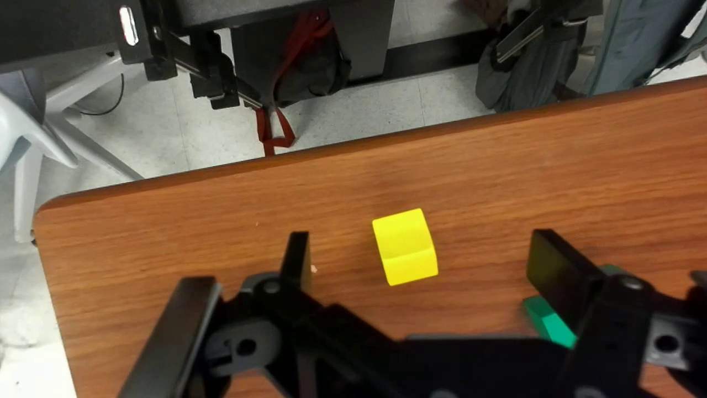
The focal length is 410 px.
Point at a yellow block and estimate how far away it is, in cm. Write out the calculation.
Location: (404, 238)
Endpoints: (397, 214), (414, 280)
Size in pixels = √((414 − 397)² + (280 − 214)²) = 68 px
Physical size ≈ 3.9 cm
Distance = focal length × physical size / size in pixels = 410 × 3.9 / 68 = 23.5 cm
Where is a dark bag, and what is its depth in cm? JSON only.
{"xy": [293, 67], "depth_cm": 76.3}
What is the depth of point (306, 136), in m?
0.98
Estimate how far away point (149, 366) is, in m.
0.08
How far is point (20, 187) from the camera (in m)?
0.96
